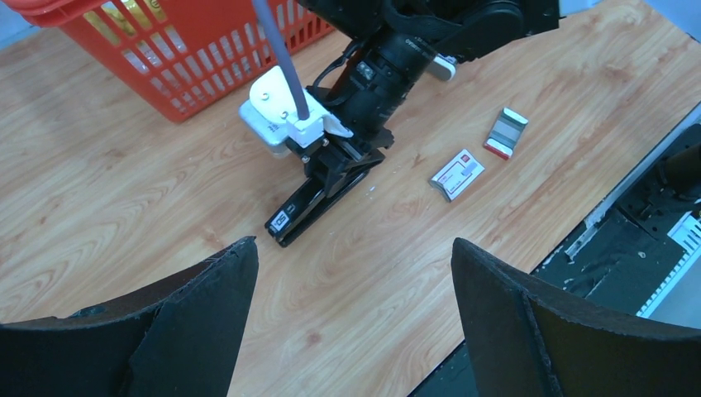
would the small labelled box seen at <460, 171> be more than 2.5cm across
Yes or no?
yes
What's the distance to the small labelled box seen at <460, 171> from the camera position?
The camera is 47.3cm from the small labelled box seen at <460, 171>.
